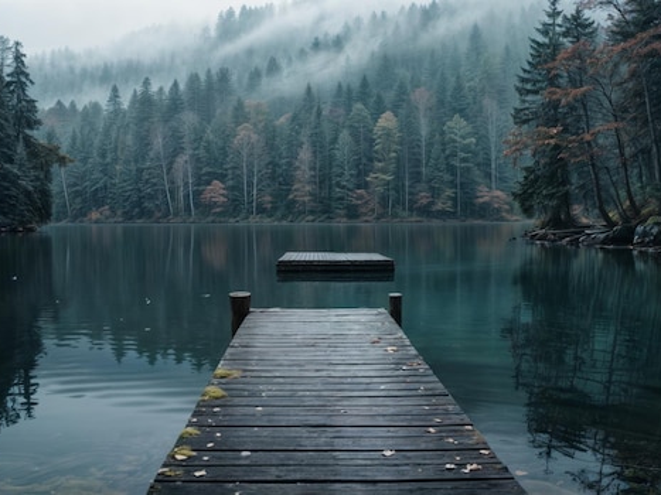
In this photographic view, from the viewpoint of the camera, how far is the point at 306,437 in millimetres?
4500

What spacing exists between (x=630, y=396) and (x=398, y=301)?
379 centimetres

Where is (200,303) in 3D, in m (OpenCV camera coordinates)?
(-3.46, 1.49, 15.75)

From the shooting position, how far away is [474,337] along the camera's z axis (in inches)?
456

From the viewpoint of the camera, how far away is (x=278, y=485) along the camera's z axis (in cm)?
369

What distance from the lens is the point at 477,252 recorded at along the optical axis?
31991 mm

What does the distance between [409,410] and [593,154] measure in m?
34.0

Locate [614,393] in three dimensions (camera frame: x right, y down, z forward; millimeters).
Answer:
(3780, 1948, 7863)

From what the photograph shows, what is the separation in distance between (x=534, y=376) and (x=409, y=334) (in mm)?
3333

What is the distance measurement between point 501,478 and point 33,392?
672cm

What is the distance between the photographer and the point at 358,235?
50060 mm

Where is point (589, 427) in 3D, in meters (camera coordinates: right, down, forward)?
(2.89, 2.02, 6.61)

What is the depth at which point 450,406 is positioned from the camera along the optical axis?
205 inches

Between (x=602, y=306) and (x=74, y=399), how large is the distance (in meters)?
12.4

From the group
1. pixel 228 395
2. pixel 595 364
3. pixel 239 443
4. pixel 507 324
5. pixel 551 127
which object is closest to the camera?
pixel 239 443

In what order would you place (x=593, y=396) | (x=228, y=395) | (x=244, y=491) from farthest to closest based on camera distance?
(x=593, y=396) > (x=228, y=395) > (x=244, y=491)

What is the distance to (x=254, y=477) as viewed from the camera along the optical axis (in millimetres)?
3799

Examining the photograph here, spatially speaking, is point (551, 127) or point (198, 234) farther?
point (198, 234)

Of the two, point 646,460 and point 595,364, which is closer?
point 646,460

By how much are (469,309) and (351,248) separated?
1950 centimetres

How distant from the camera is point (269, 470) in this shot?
3895 millimetres

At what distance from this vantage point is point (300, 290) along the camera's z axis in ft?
59.5

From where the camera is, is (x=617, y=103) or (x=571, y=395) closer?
(x=571, y=395)
